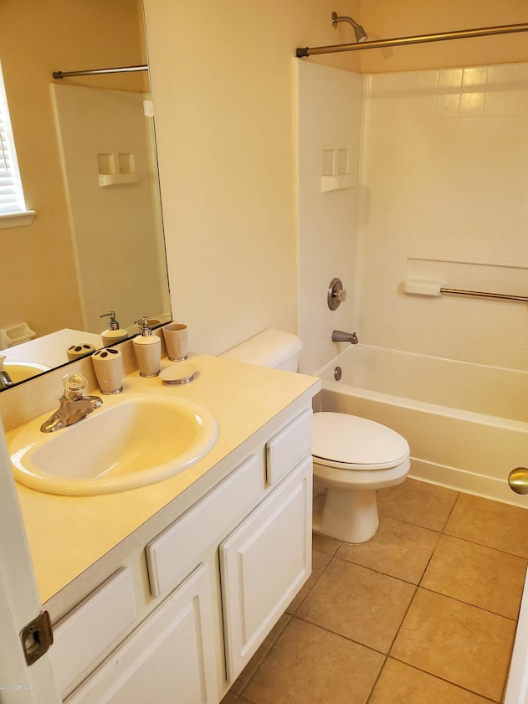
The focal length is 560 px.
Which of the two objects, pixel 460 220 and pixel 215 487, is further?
pixel 460 220

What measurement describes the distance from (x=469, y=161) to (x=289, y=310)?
1195 millimetres

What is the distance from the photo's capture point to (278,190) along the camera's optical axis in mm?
2306

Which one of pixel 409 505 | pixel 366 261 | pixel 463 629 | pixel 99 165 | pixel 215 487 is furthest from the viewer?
pixel 366 261

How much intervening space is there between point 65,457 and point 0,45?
36.6 inches

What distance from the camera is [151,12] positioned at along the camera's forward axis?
1.60m

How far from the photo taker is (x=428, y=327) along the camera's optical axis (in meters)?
3.11

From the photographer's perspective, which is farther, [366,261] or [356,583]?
[366,261]

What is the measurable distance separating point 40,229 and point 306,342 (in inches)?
61.3

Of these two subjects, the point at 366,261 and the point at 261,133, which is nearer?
the point at 261,133

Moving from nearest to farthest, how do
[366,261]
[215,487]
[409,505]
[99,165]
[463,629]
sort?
[215,487], [99,165], [463,629], [409,505], [366,261]

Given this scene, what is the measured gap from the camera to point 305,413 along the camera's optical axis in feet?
5.27

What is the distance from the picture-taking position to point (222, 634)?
1399 millimetres

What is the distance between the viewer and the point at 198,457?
4.04 feet

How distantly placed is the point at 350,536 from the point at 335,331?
1.12 meters

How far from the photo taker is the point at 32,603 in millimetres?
600

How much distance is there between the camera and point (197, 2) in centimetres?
174

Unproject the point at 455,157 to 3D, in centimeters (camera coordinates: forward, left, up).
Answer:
(280, -95, 96)

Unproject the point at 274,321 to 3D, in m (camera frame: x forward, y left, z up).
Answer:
(2.45, -0.04, 0.13)

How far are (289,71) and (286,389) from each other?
139 cm

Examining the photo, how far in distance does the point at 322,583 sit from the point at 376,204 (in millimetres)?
1969

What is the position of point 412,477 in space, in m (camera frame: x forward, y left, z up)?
(2.70, -0.71, -0.60)

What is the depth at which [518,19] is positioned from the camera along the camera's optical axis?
252 centimetres
